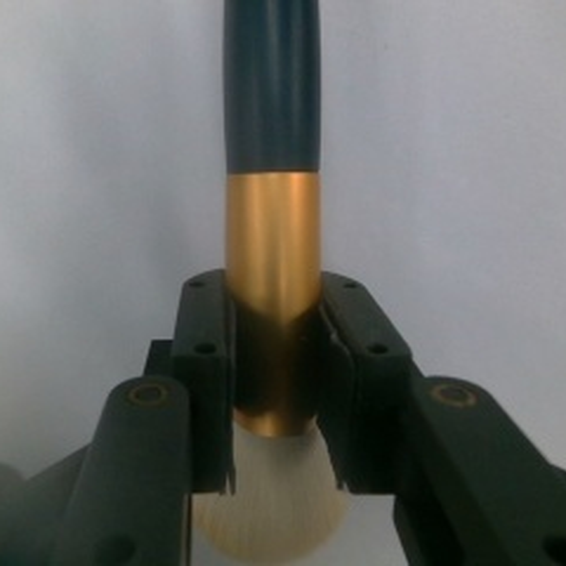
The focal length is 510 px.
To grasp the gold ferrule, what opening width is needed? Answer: 1.2 cm.
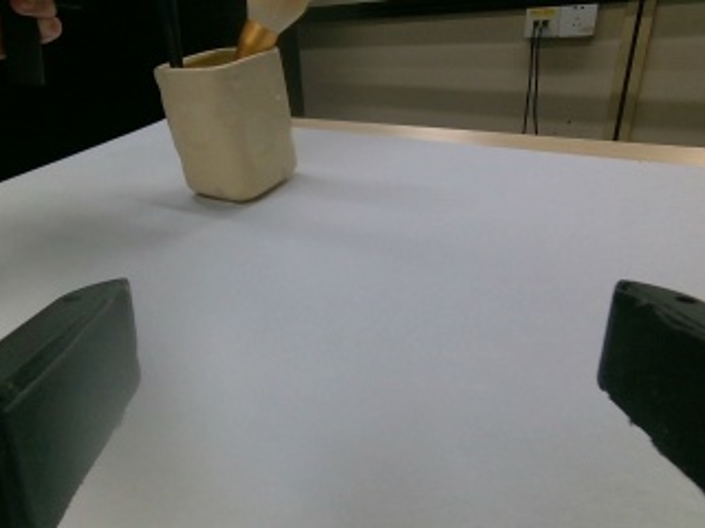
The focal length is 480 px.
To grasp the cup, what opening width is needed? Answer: 9.9 cm.
